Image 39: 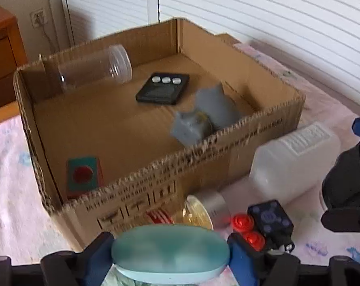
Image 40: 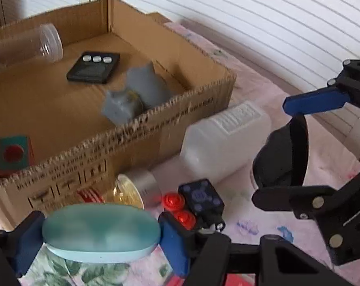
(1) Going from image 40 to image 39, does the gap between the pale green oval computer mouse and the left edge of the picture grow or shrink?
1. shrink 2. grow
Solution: 2
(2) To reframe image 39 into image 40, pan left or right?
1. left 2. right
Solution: 2
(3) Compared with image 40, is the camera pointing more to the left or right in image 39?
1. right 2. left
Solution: 2
